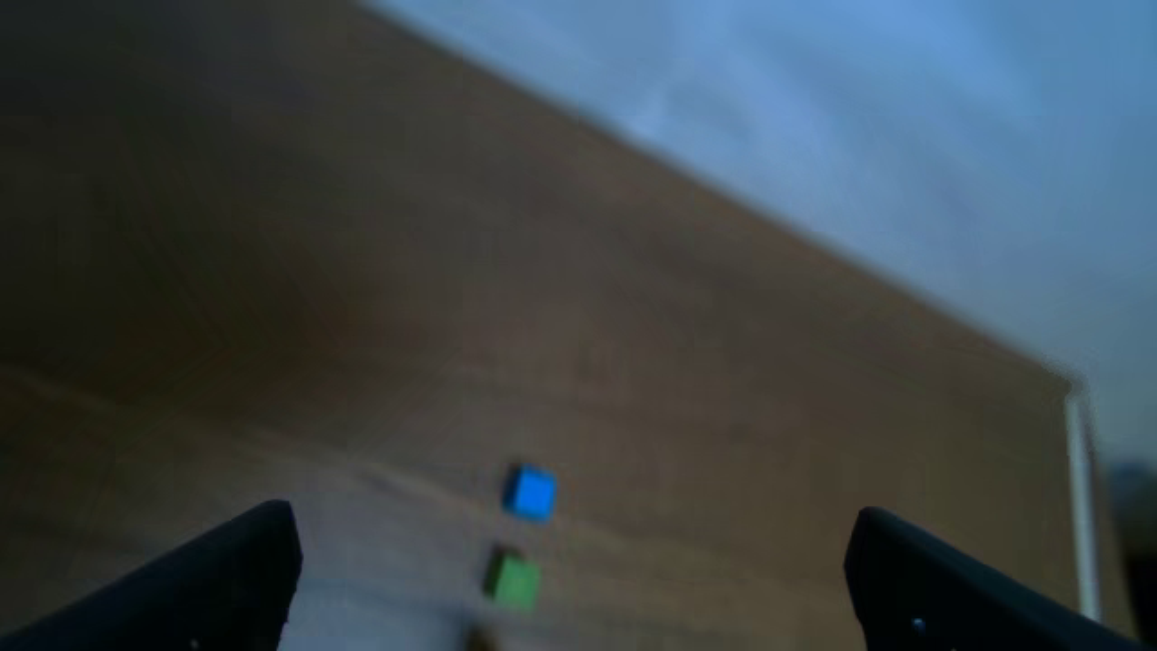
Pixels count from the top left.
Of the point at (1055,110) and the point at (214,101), the point at (1055,110) is higher.
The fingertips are 32.7 cm off the tabletop.
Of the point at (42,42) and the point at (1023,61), the point at (1023,61) is higher.
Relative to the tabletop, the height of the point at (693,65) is 11.8 cm.
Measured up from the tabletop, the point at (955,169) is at 17.5 cm.
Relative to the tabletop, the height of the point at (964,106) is 22.3 cm.
